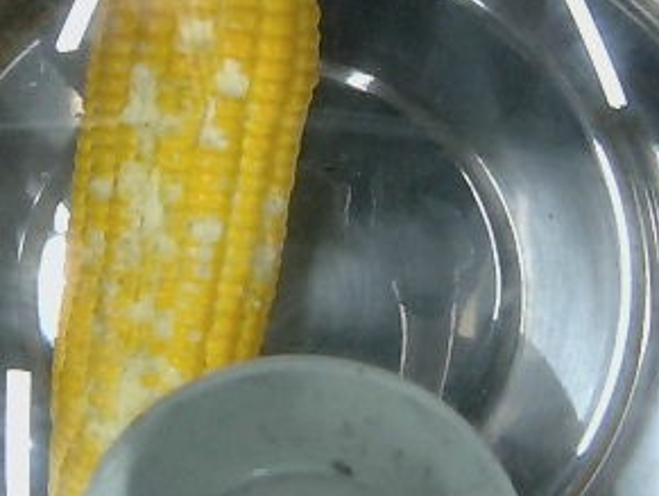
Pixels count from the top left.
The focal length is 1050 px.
- between pixel (223, 148) and pixel (540, 191) which is further from camera
Tell me briefly.
- That would be pixel (540, 191).
- between pixel (132, 263) and pixel (324, 483) which is further from camera
Tell me briefly.
- That would be pixel (132, 263).
- Guess how far pixel (275, 1) is from the lens. I need it in millimetres. Tell me briefly.
- I'd say 217 mm.
- In three-dimensional space, how far apart are pixel (540, 191) and pixel (223, 50), in millimetres? Tell me briefly.
- Somewhere around 103 mm.
- Estimate how far from the lens pixel (252, 286) is. I need it in millimetres. Tell me briefly.
- I'd estimate 232 mm.
- How far off is pixel (252, 286) from pixel (324, 483), in millimetres? Tell me briefly.
- Around 96 mm.
- is pixel (223, 50) further away than 100 mm from cam
- Yes.
- What is the true 3D distance from pixel (223, 148) to pixel (275, 1), in millimetres? Tell me briefly.
- That's roughly 32 mm.
